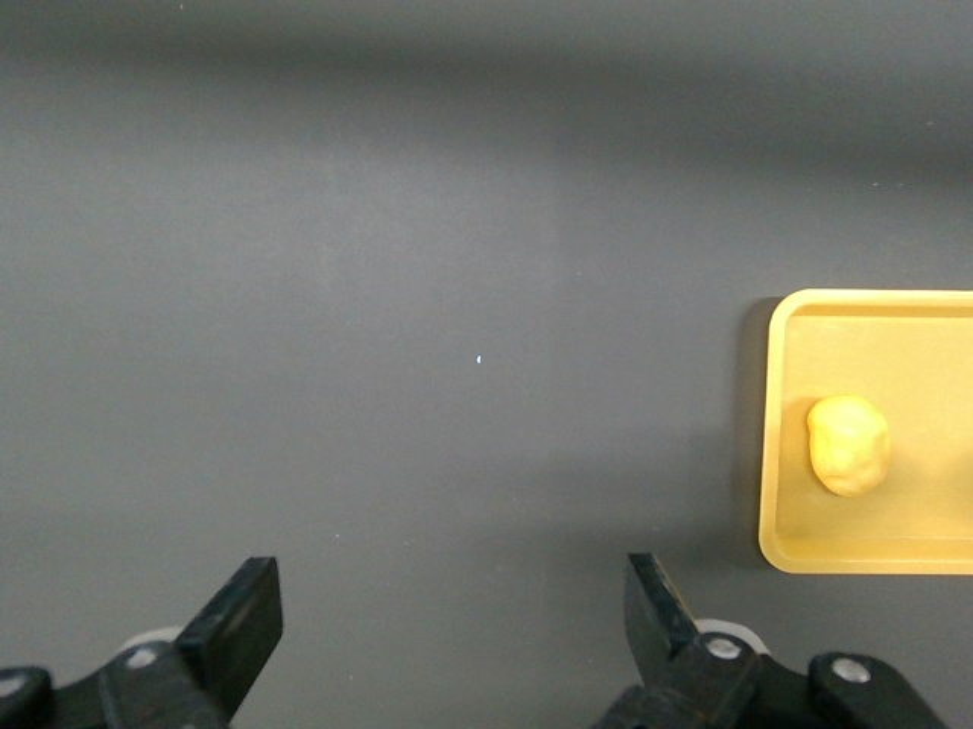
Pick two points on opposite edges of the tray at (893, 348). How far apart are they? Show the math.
Real size ≈ 26.7 cm
Opposite edges: (865, 290), (865, 571)
Size in pixels = 571 - 290 = 281 px
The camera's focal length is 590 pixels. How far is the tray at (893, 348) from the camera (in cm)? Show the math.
Depth = focal length * real size / size in pixels = 590 * 26.7 / 281 = 56.1 cm
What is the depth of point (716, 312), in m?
0.563
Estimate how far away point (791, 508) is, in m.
0.571
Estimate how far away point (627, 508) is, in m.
0.578
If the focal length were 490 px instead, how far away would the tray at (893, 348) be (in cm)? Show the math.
Depth = focal length * real size / size in pixels = 490 * 26.7 / 281 = 46.6 cm
